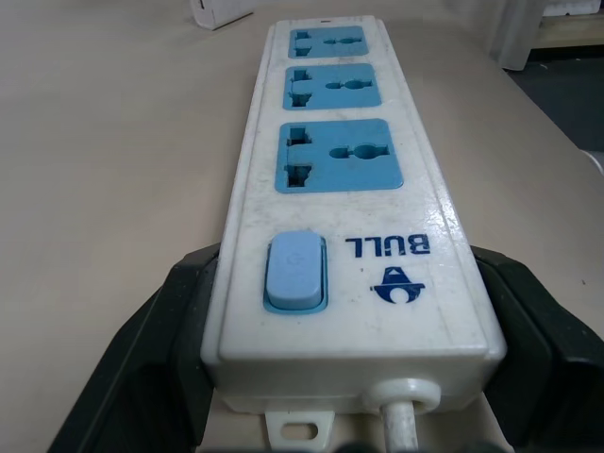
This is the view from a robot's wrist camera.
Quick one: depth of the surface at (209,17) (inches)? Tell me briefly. The surface at (209,17) has a depth from the camera of 10.1 inches.
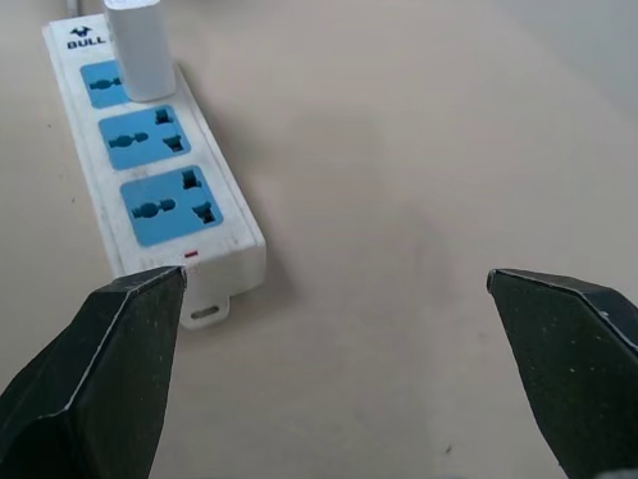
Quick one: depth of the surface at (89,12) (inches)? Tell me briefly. The surface at (89,12) has a depth from the camera of 12.0 inches.
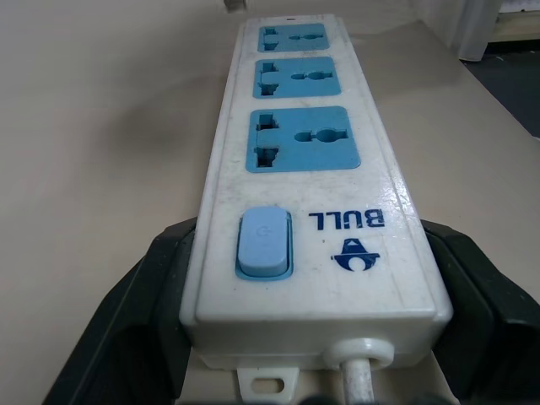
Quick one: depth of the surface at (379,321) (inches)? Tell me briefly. The surface at (379,321) has a depth from the camera of 2.5 inches.
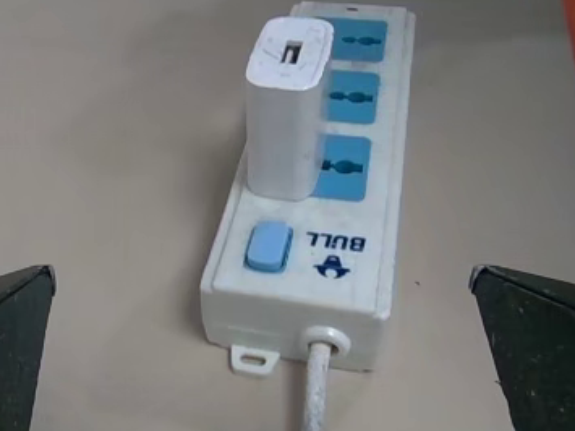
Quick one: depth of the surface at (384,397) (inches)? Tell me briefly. The surface at (384,397) has a depth from the camera of 7.9 inches.
